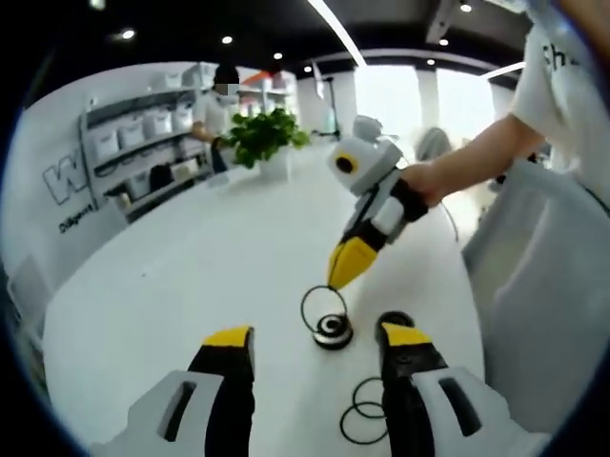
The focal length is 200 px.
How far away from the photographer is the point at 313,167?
919 mm

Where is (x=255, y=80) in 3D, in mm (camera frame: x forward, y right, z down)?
(2888, -1035, -2864)

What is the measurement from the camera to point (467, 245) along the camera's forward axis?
26.9cm

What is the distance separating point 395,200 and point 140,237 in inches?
29.45

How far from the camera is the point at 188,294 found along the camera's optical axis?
0.275 m

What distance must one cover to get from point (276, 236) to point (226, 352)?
0.327m

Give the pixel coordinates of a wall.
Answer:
[65,176]

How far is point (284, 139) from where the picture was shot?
28.19 inches

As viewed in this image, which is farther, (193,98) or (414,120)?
(414,120)

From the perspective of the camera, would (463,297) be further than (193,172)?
No

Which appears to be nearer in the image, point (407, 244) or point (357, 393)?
point (357, 393)

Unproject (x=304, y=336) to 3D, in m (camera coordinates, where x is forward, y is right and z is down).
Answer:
(0.202, -0.007, 0.113)

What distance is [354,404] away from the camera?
0.128 meters

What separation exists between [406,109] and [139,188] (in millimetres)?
5589

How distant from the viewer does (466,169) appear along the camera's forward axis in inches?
7.87

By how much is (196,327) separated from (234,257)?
15.6 cm

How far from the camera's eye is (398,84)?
3771 millimetres

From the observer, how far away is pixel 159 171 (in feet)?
5.215
